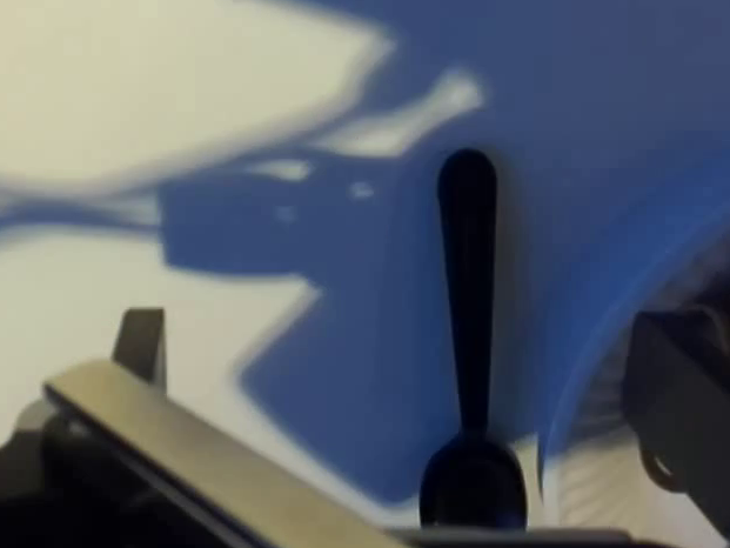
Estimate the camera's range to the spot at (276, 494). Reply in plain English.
That's 3.6 inches.
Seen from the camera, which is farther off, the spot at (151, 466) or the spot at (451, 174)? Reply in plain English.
Farther: the spot at (451, 174)
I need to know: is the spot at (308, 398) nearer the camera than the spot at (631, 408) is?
nope
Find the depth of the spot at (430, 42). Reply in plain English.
8.9 inches, roughly.
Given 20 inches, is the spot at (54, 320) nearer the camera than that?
yep
